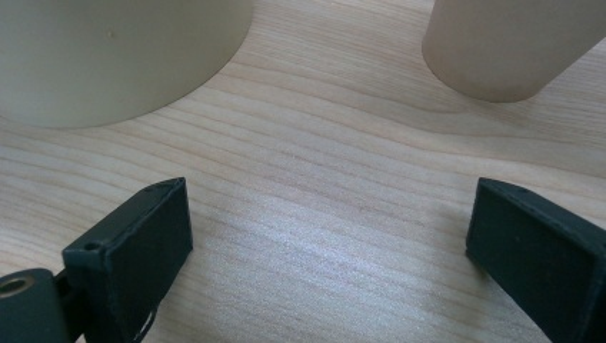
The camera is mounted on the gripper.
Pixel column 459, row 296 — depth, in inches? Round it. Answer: 4 inches
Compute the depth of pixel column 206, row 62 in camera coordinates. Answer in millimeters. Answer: 125 millimeters
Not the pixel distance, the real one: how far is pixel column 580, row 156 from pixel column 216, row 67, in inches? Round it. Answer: 6 inches
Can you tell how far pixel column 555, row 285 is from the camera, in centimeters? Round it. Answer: 6 centimeters
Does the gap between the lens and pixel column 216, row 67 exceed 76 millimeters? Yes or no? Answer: Yes
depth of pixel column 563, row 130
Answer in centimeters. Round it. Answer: 12 centimeters
